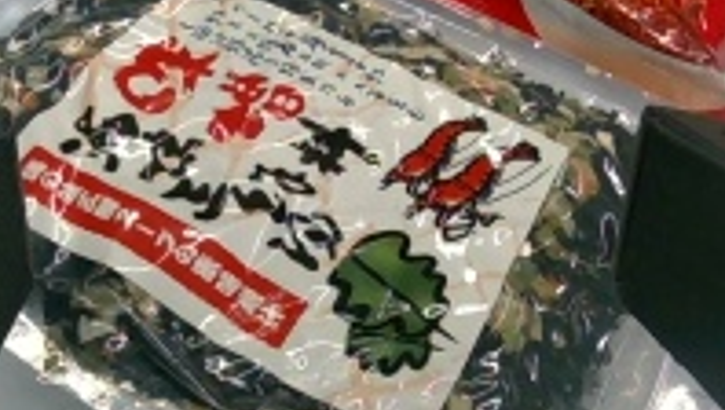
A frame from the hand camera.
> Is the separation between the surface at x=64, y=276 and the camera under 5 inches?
no
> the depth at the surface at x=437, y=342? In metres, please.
0.174 metres
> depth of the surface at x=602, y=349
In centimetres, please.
18.7 centimetres
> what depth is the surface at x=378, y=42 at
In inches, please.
9.1 inches
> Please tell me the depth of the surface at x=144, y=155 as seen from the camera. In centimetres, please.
19.1 centimetres
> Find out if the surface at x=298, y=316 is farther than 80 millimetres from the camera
yes
